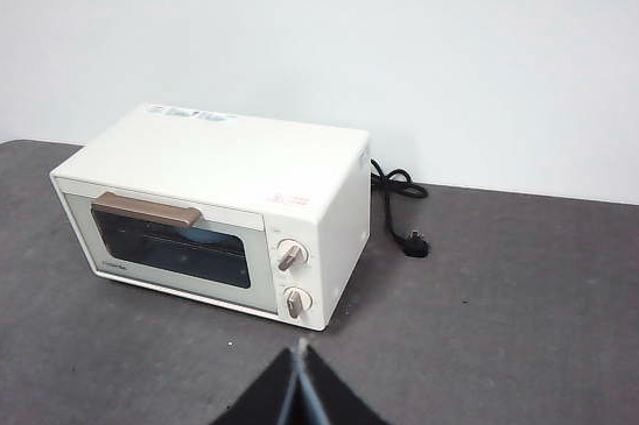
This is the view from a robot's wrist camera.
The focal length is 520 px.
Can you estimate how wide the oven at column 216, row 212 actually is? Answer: 0.262 m
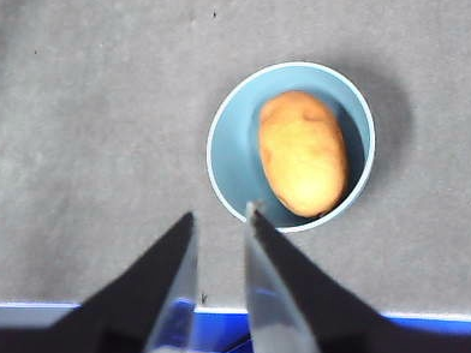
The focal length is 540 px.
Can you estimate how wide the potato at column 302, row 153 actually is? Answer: 0.057 m
